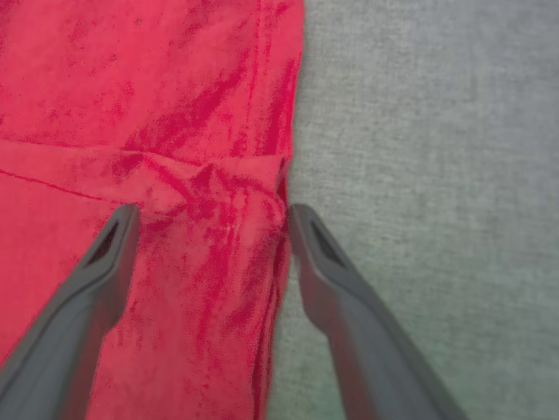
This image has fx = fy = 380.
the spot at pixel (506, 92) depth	13.0 centimeters.
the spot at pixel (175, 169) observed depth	11.9 centimeters.
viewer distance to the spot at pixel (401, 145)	12.4 centimeters.
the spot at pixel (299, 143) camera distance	12.5 centimeters.
